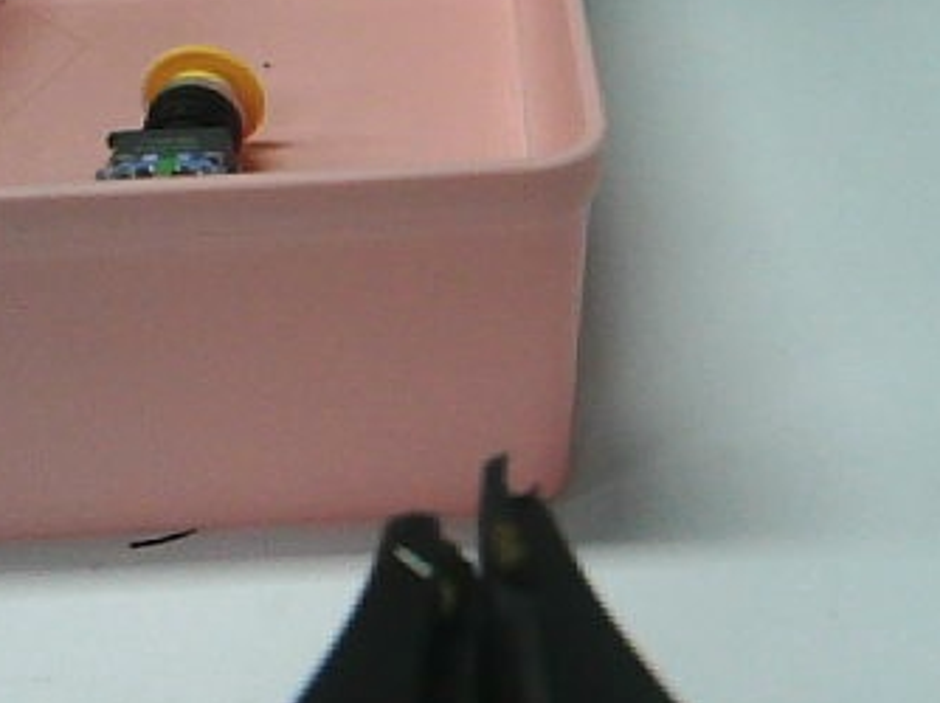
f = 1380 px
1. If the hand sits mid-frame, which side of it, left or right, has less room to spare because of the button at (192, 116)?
left
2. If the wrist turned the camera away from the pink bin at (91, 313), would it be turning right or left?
right
